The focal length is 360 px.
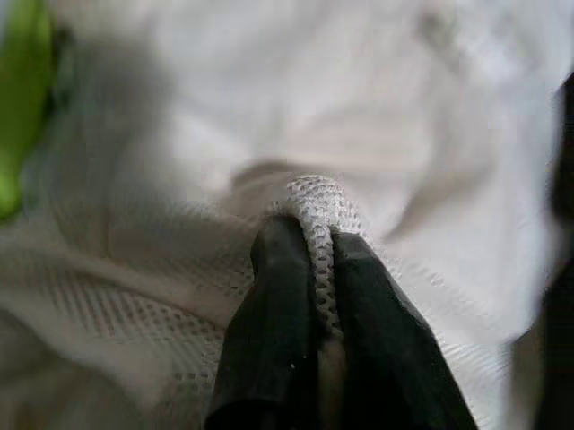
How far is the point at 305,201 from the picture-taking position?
0.291ft

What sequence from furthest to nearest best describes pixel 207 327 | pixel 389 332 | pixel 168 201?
pixel 168 201
pixel 207 327
pixel 389 332

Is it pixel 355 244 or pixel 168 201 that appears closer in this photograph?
pixel 355 244

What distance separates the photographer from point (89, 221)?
4.16 inches

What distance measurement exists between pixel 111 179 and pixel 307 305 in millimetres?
77

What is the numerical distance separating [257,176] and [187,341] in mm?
56

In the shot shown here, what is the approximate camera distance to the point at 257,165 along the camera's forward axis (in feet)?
0.393

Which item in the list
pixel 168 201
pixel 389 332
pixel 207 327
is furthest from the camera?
pixel 168 201

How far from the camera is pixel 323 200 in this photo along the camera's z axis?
0.090 meters

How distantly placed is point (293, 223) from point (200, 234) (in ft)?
0.096

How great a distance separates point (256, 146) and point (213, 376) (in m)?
0.073

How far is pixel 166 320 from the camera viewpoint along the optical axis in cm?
8.4

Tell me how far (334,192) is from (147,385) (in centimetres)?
6.1

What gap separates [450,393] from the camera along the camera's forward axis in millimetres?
54

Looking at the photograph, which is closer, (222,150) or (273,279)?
(273,279)

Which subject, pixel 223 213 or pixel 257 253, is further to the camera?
pixel 223 213

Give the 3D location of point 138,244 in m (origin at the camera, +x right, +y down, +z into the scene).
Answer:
(-0.041, 0.009, 0.101)

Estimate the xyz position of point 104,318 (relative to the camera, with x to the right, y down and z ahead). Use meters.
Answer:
(-0.043, 0.026, 0.086)

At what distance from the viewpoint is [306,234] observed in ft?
0.265

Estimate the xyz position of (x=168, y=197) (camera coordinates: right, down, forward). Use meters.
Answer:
(-0.034, -0.004, 0.104)

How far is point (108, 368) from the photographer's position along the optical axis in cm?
8.2

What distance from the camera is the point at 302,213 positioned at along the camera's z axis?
0.282 feet
